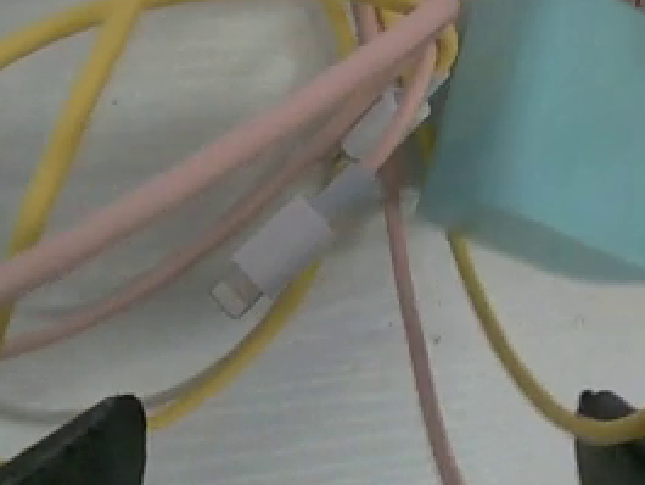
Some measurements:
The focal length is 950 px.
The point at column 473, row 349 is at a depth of 202 millimeters.
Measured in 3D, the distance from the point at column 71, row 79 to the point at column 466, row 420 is 110 millimeters.
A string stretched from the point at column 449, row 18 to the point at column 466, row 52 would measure 7 millimeters.
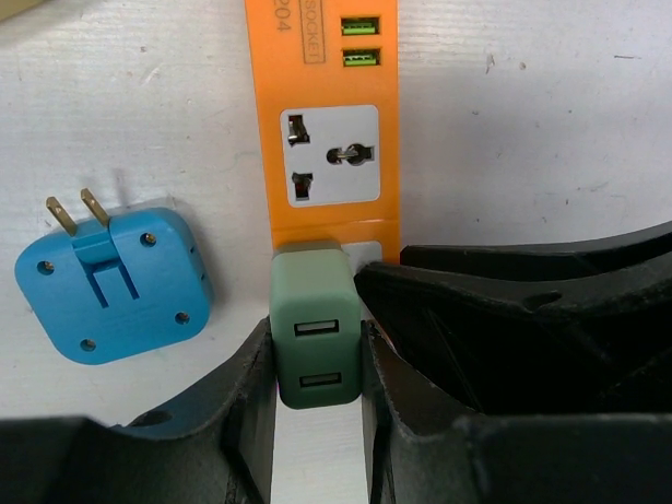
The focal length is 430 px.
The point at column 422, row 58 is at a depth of 172 millimeters.
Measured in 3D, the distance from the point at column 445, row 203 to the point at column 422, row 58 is 63 millimeters.
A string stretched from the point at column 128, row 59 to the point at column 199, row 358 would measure 130 millimeters.
